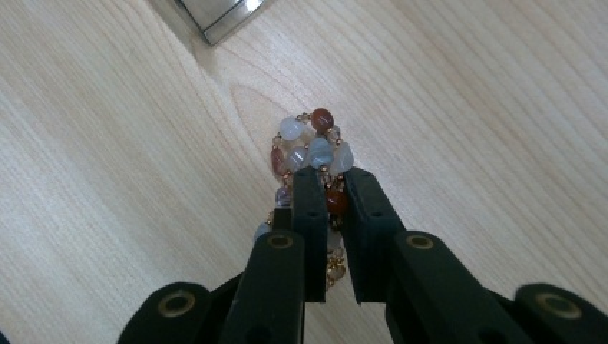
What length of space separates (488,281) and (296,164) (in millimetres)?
97

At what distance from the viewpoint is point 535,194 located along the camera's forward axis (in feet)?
0.433

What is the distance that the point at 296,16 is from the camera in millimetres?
133

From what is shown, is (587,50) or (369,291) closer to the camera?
(369,291)

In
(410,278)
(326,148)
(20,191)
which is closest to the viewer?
(410,278)

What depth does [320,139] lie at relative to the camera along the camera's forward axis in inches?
4.22

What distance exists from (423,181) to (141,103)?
0.403ft

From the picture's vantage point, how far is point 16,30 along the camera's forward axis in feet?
0.425

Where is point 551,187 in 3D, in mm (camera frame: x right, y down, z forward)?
(106, 7, 132)

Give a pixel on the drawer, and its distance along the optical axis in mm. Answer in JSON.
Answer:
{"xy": [215, 17], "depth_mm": 132}

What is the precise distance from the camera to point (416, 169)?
131 millimetres

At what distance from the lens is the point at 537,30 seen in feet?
0.445

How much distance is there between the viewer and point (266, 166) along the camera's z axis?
12.7 centimetres

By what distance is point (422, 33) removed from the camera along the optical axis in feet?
0.440

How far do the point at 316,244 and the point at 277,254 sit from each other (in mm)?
13

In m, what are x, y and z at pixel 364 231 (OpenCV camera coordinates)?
(0.015, 0.015, 0.076)

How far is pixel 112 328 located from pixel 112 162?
0.067m

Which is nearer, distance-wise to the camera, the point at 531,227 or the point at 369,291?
the point at 369,291
